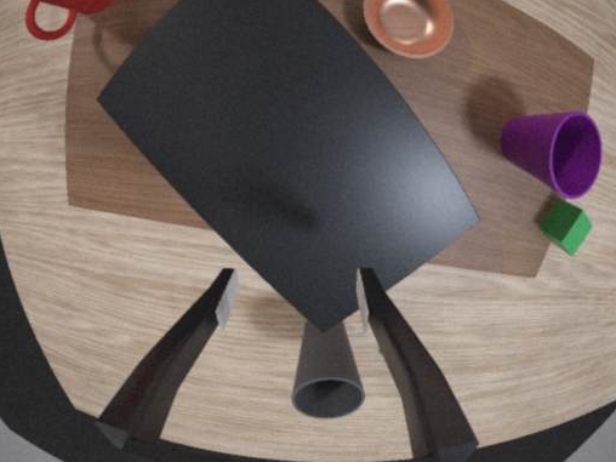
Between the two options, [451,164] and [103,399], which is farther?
[103,399]

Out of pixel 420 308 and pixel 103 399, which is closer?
pixel 420 308

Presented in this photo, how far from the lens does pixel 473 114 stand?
0.827ft

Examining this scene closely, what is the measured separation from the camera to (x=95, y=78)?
0.774 feet

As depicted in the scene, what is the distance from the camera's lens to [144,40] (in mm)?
147

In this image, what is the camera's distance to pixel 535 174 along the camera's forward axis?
0.213 meters

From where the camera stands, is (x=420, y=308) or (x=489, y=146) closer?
(x=489, y=146)

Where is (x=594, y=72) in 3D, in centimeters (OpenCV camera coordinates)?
(35.5, -19.6, 21.8)

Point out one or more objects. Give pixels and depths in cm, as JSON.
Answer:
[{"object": "bowl", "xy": [410, 24], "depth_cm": 21.9}, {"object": "cup", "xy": [326, 364], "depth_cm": 25.3}, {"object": "box", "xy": [289, 147], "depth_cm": 17.6}, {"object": "block", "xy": [566, 226], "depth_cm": 25.6}]

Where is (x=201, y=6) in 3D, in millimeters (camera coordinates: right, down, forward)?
(-64, -135, 141)

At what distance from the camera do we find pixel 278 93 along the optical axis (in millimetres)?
164

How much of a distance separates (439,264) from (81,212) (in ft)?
1.382

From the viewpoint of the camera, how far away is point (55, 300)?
13.69 inches

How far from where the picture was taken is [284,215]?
0.192m

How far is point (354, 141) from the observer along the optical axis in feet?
0.571

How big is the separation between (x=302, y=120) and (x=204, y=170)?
0.068 metres

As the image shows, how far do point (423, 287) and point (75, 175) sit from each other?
424 millimetres

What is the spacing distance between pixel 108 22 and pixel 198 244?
10.37 inches
